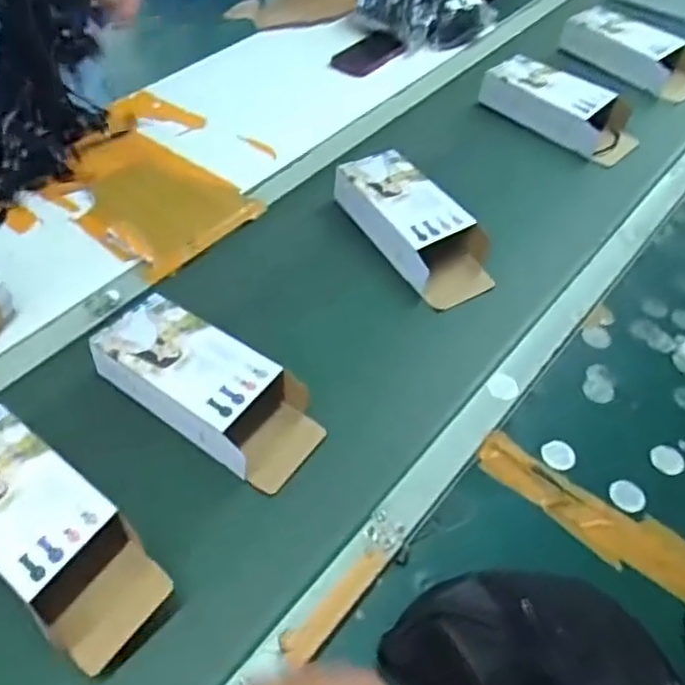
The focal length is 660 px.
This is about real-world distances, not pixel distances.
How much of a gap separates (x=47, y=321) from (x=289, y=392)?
1.023 feet

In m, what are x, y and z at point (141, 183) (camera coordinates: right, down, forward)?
(-0.294, -0.232, 0.967)

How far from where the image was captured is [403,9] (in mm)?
1205

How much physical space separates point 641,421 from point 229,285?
1.878ft

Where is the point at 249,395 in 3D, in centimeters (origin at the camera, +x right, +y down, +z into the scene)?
(-9.5, 5.4, 66.7)

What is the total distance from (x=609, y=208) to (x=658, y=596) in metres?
0.603

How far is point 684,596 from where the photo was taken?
0.606m

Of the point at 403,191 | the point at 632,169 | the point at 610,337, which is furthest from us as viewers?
the point at 632,169

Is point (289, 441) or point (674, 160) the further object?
point (674, 160)

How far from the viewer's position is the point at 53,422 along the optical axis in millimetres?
720

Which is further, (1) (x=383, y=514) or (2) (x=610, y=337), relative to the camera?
(2) (x=610, y=337)

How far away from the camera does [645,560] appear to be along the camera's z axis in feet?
2.051

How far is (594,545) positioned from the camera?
25.16 inches

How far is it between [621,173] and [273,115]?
55.5cm

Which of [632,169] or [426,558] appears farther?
[632,169]

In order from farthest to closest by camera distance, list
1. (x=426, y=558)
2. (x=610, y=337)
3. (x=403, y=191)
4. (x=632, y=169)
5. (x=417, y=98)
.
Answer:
1. (x=417, y=98)
2. (x=632, y=169)
3. (x=403, y=191)
4. (x=610, y=337)
5. (x=426, y=558)

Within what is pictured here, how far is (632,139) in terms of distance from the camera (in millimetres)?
1038

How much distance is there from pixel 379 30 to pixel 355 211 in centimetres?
54.3

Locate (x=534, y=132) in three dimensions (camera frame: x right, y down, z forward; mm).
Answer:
(321, -351, 1113)

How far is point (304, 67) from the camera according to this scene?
1.177 m

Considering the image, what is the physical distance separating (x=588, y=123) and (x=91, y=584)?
906mm

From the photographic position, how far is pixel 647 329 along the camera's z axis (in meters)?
0.818

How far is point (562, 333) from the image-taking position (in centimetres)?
78.7
